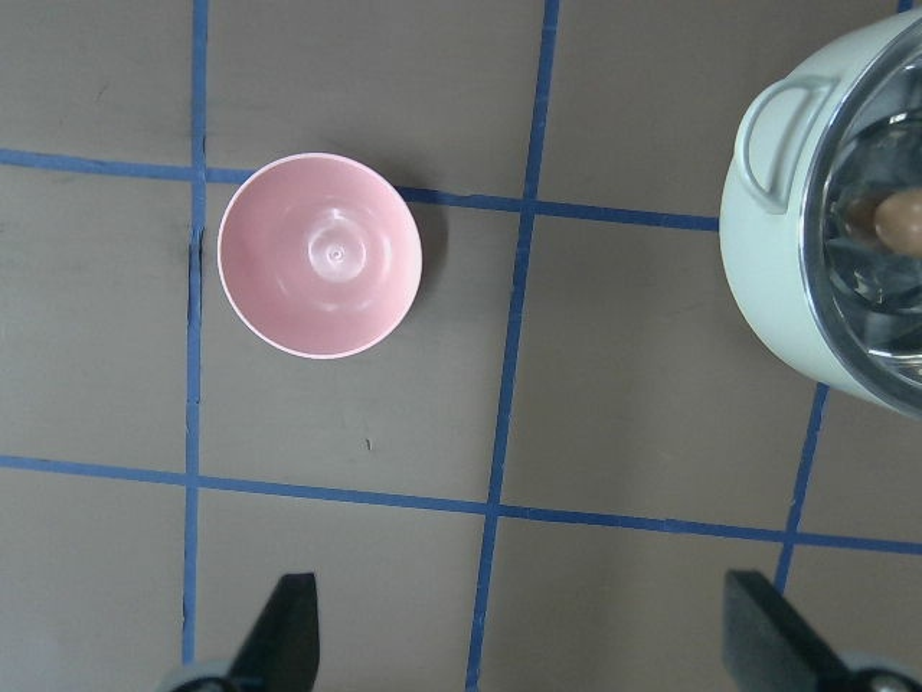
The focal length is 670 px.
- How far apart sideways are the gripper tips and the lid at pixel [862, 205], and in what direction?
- 9.7 in to the right or so.
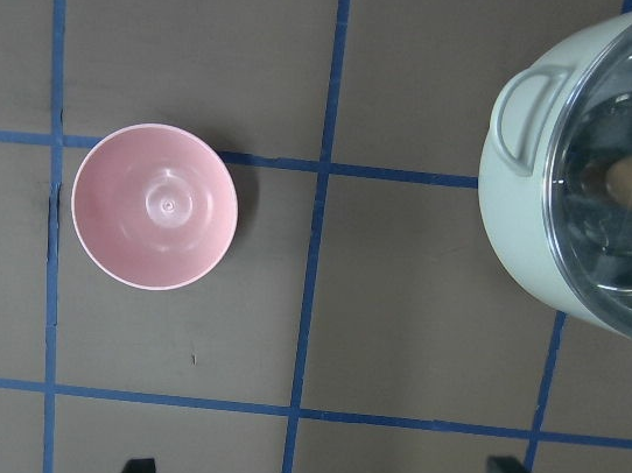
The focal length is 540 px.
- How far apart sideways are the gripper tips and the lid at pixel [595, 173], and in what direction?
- 9.6 in to the right or so.
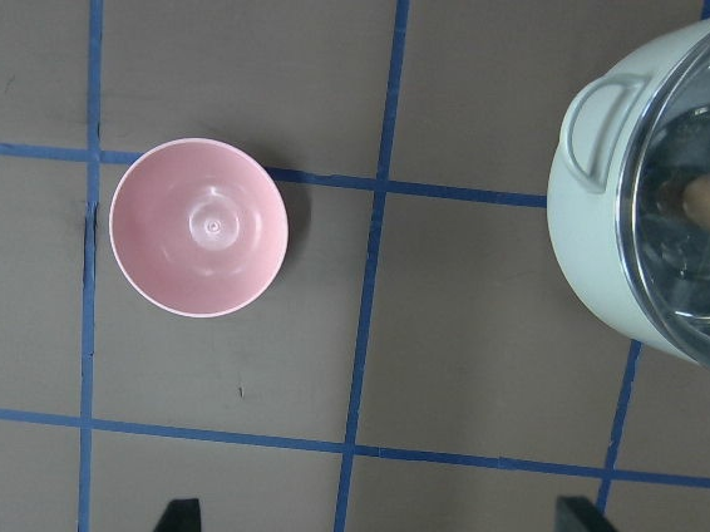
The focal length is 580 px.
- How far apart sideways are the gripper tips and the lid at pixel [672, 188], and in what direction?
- 9.6 in to the right or so.
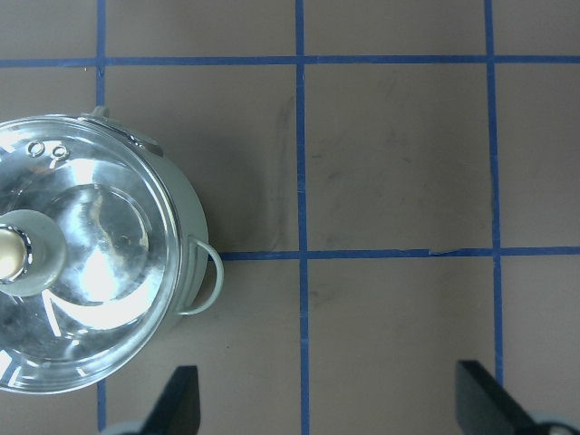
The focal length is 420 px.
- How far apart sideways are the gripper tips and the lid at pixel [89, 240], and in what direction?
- 9.0 in to the left or so.
